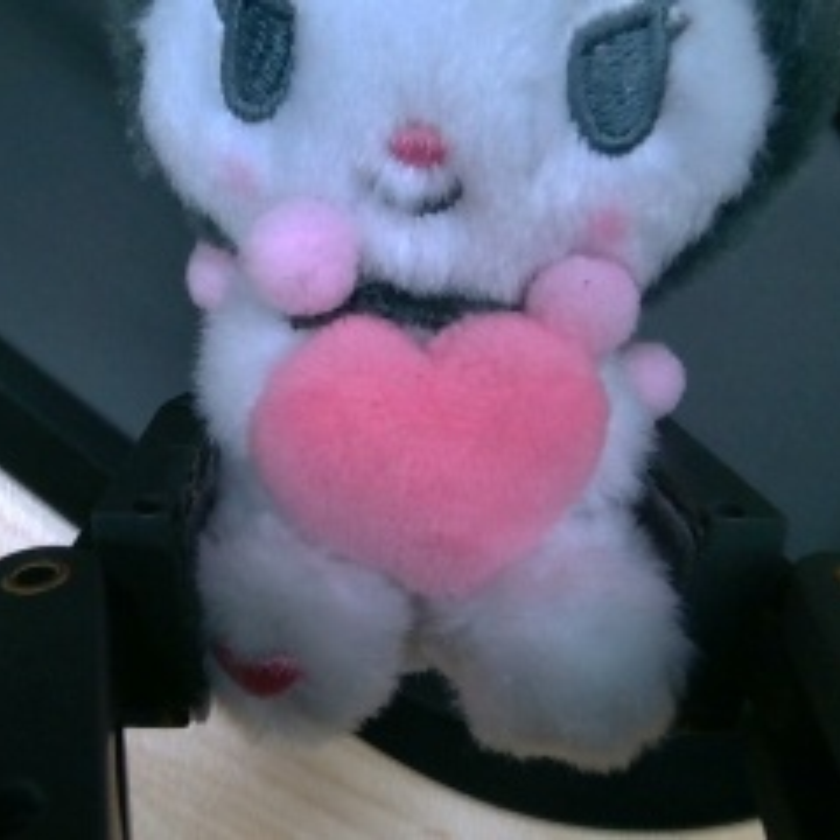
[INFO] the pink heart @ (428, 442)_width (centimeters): 2.6
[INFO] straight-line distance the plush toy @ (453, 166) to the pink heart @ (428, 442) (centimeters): 2.0
